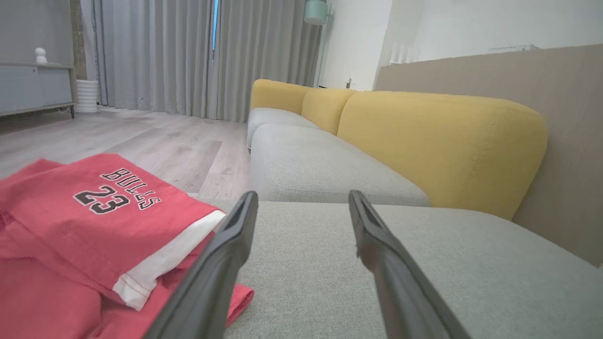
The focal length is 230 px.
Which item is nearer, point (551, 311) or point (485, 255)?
point (551, 311)

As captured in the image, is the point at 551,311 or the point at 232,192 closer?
the point at 551,311

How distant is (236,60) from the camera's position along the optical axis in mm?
3214

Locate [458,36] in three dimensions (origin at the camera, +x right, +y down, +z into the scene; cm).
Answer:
(99.3, -91.1, 141.2)

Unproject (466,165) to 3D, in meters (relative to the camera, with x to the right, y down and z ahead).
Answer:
(0.516, -0.044, 0.712)

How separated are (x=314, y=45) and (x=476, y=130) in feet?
10.69

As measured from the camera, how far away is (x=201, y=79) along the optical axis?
3193 millimetres

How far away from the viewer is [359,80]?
210.1 cm

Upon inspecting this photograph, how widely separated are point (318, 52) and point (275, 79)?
2.466ft

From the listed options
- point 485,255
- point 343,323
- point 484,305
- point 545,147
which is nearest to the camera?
point 343,323

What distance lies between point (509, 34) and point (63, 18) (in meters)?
3.76

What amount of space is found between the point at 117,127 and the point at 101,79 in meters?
1.45

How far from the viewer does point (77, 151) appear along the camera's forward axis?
1.44 m

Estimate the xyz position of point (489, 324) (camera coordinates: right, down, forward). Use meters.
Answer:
(0.205, 0.158, 0.240)

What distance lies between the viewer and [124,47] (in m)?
2.86

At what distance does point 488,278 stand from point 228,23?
3741 mm

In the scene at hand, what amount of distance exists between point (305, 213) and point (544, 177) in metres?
0.89

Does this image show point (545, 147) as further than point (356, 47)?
No

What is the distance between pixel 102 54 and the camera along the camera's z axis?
282.2 cm

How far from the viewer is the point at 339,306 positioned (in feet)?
0.76

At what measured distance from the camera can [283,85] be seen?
2700 millimetres

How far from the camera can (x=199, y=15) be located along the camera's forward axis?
2.93 meters

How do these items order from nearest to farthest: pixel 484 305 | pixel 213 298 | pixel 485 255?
pixel 213 298, pixel 484 305, pixel 485 255
